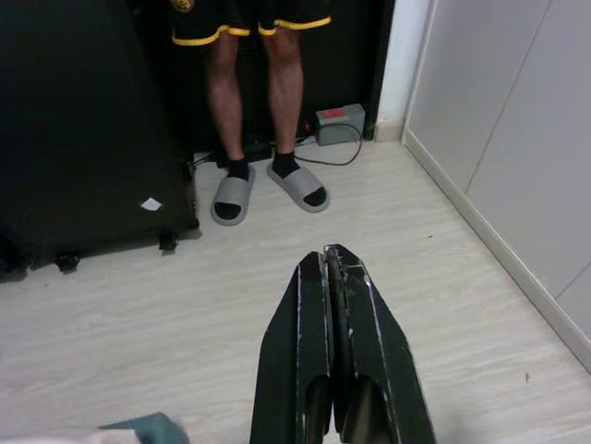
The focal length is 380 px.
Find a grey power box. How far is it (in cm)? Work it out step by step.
Pixel: (352, 115)
Endpoints: (319, 127), (363, 121)
Size in pixels = sqrt((363 - 319)^2 + (127 - 121)^2) = 44 px
Actual size: about 16.0 cm
Depth = focal length * actual size / size in pixels = 380 * 16.0 / 44 = 138.2 cm
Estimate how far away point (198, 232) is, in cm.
110.7
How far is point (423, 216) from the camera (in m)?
1.12
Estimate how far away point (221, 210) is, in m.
1.12
